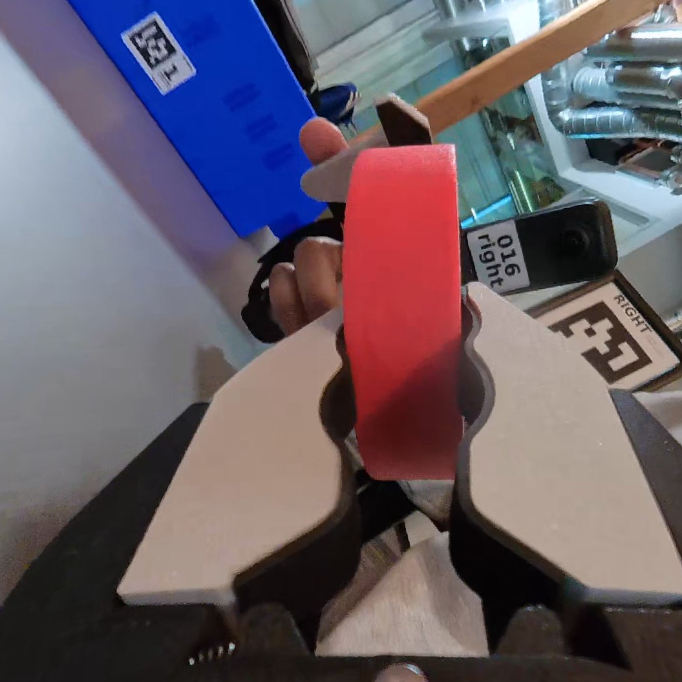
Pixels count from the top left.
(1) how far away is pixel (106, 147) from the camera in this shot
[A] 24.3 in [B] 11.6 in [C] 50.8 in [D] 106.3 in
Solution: [B]
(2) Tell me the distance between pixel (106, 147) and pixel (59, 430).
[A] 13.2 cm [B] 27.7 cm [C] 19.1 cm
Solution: [C]
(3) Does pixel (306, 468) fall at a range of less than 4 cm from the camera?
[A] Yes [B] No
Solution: [B]
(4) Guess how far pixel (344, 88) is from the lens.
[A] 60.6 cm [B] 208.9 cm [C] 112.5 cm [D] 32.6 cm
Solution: [B]
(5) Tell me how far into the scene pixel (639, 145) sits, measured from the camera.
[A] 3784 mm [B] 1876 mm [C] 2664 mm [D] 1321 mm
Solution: [A]
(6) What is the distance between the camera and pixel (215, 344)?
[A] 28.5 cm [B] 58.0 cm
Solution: [A]
